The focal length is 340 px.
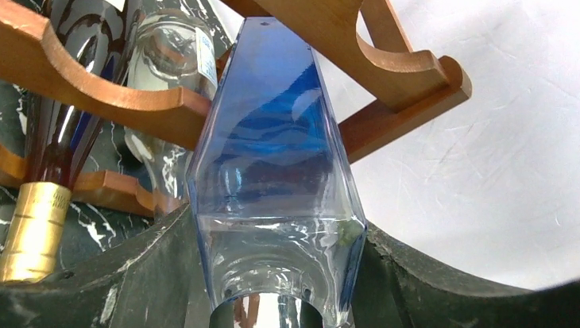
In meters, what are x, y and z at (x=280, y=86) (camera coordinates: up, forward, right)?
(0.037, 0.167, -0.005)

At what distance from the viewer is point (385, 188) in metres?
0.536

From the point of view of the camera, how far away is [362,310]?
11.2 centimetres

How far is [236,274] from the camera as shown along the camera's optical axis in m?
0.102

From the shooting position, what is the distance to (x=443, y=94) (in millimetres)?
212

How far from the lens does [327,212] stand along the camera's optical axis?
102 millimetres

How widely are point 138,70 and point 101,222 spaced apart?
0.164m

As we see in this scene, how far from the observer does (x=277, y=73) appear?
18.1cm

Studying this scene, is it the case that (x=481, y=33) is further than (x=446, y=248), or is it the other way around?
(x=446, y=248)

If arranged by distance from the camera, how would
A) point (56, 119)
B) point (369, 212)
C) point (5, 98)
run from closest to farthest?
point (56, 119), point (5, 98), point (369, 212)

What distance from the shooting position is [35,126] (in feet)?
0.750

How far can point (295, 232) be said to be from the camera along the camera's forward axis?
99 millimetres

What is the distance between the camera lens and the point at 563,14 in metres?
0.396

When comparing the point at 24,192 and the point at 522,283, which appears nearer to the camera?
the point at 24,192

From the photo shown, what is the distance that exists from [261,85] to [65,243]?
0.202 meters

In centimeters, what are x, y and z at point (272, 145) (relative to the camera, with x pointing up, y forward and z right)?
(0.7, 12.6, -0.6)

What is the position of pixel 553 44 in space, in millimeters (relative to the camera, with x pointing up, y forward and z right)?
(136, 405, 299)

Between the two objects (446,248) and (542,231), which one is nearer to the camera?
(542,231)

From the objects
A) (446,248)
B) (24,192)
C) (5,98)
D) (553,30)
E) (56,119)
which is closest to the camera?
(24,192)

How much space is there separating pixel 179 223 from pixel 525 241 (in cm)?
49.0

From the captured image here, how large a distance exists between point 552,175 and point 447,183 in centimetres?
11.7

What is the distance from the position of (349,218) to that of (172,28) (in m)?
0.337
